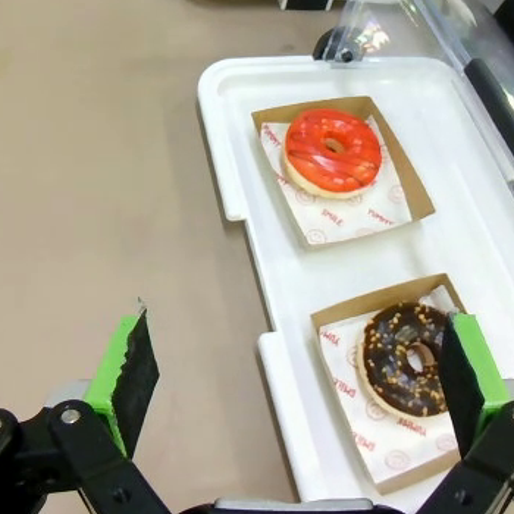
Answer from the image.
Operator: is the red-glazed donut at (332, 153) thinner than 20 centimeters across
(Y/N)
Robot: Y
